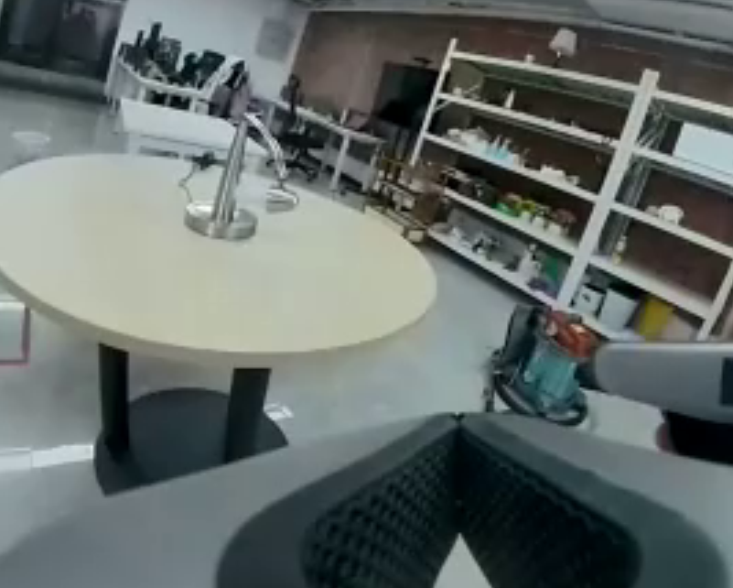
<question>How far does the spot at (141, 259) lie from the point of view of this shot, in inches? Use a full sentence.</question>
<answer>Relative to the camera, the spot at (141, 259) sits at a depth of 26.4 inches.</answer>
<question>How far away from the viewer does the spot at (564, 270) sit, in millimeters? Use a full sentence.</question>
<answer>From the viewpoint of this photo, the spot at (564, 270) is 3279 millimeters away.</answer>
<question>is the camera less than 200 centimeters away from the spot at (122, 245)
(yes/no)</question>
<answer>yes</answer>
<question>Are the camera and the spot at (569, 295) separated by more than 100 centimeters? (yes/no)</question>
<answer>yes</answer>
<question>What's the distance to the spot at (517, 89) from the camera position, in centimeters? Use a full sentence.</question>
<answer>In this image, the depth of the spot at (517, 89) is roughly 366.6 centimeters.</answer>
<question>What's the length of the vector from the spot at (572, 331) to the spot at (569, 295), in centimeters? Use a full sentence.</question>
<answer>Taking depth into account, the spot at (572, 331) and the spot at (569, 295) are 120.4 centimeters apart.</answer>
